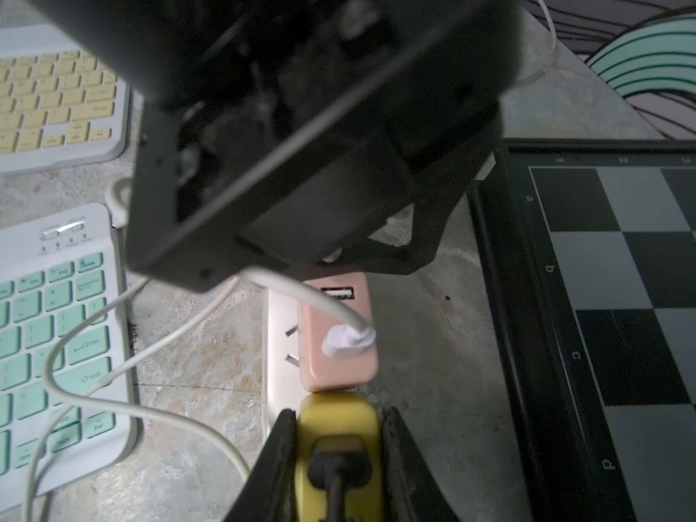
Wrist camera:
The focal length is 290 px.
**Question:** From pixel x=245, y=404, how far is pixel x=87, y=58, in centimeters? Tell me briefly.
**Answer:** The estimated distance from pixel x=87, y=58 to pixel x=245, y=404 is 29.2 centimeters.

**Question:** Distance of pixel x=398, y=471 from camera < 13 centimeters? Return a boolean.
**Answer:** True

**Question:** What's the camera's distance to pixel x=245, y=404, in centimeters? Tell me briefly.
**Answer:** In camera coordinates, pixel x=245, y=404 has a depth of 15.7 centimeters.

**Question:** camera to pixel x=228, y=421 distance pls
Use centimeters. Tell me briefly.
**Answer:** Pixel x=228, y=421 sits 15.4 centimeters from the camera.

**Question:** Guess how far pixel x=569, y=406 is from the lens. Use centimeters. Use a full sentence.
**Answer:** In this image, the depth of pixel x=569, y=406 is roughly 13.2 centimeters.

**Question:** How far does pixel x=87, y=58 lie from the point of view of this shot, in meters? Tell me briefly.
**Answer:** Pixel x=87, y=58 is at a depth of 0.232 meters.

